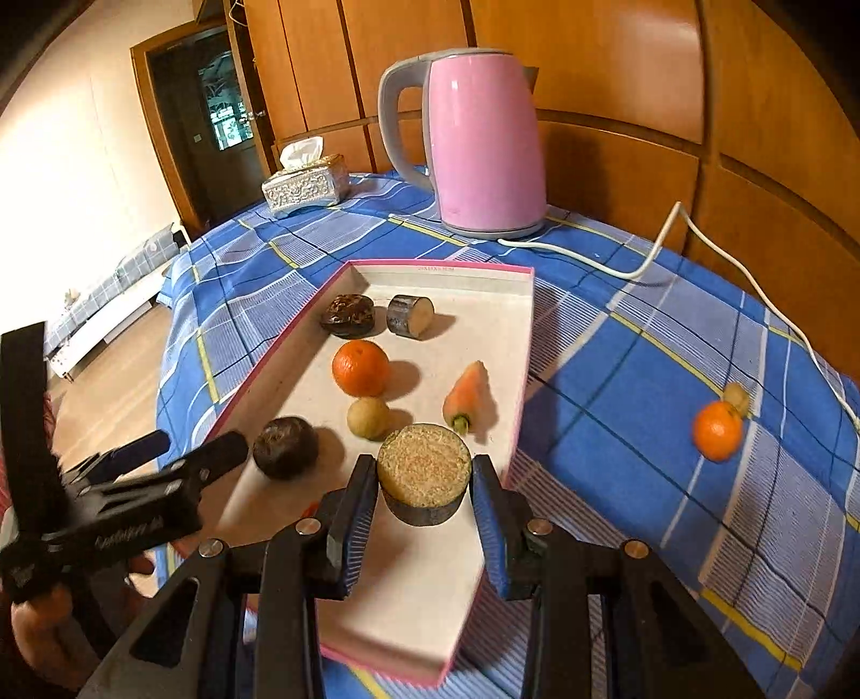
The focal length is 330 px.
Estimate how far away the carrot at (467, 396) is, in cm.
19.8
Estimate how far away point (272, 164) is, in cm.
158.1
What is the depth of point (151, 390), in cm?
115.4
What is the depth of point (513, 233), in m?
0.360
